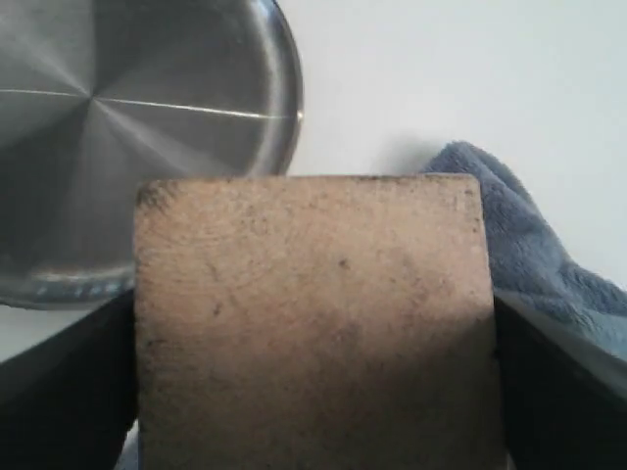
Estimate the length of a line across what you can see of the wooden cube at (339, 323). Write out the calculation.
Physical size ~ 7.7 cm
Endpoints: (136, 327), (493, 321)
Apparent size = sqrt((493 - 136)**2 + (327 - 321)**2) = 357 px
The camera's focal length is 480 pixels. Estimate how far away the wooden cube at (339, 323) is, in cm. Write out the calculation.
Distance from the camera = focal length * physical size / apparent size = 480 * 7.7 / 357 = 10.4 cm
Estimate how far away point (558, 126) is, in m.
0.320
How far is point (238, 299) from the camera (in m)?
0.104
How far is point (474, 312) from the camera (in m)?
0.108
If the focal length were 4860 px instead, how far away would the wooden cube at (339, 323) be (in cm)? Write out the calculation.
Distance from the camera = focal length * physical size / apparent size = 4860 * 7.7 / 357 = 104.8 cm
